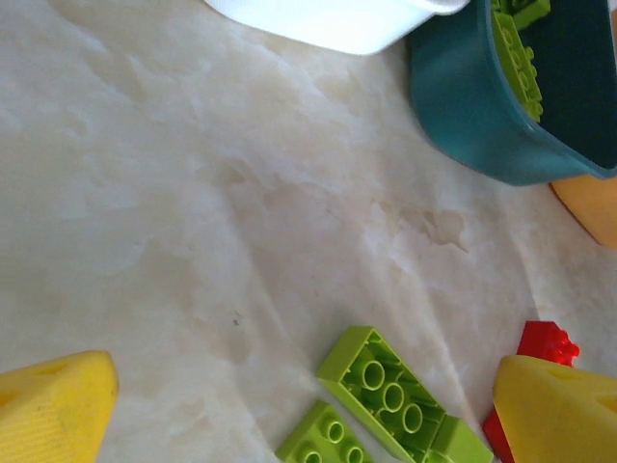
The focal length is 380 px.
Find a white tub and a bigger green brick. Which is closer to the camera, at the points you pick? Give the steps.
White tub: at (350, 26), depth ~ 19.4 cm
Bigger green brick: at (362, 371), depth ~ 17.2 cm
Compare the depths: 17.2 < 19.4
Closer: bigger green brick
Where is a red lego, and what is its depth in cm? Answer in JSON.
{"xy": [545, 341], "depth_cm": 25.7}
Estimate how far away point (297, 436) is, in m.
0.167
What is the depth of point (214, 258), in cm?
16.8
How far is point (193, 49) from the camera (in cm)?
18.1
